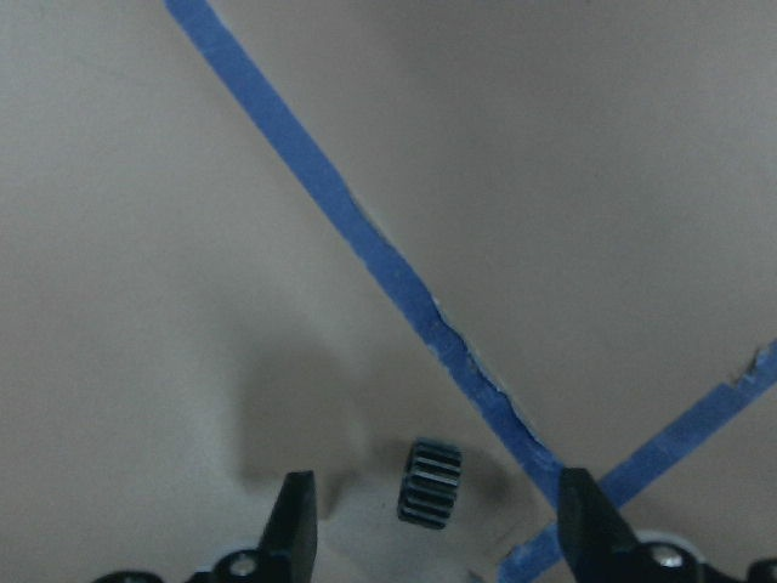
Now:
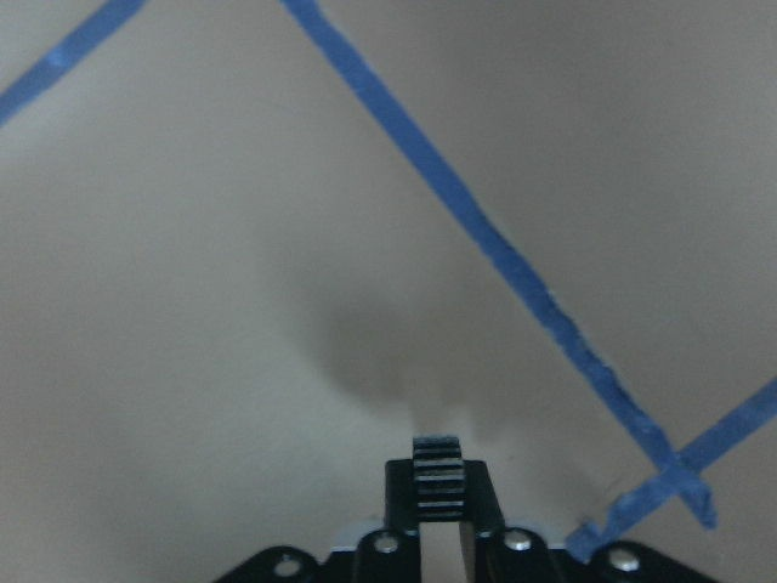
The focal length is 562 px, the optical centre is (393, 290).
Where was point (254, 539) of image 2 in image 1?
out of view
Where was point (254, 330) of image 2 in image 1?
out of view
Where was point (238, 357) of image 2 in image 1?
out of view
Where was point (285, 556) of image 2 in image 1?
on the gripper
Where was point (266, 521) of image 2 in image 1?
out of view
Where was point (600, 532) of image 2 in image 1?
out of view
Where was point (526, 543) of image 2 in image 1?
on the gripper
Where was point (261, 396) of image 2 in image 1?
out of view
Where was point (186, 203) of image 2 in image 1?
out of view
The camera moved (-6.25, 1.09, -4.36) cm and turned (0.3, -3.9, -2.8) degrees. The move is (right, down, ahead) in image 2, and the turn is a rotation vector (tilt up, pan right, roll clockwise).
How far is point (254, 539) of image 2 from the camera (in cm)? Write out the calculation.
Match in image 1: out of view, so can't triangulate
Estimated depth ≈ 20.8 cm
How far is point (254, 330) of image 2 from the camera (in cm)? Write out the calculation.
Match in image 1: out of view, so can't triangulate
Estimated depth ≈ 20.5 cm
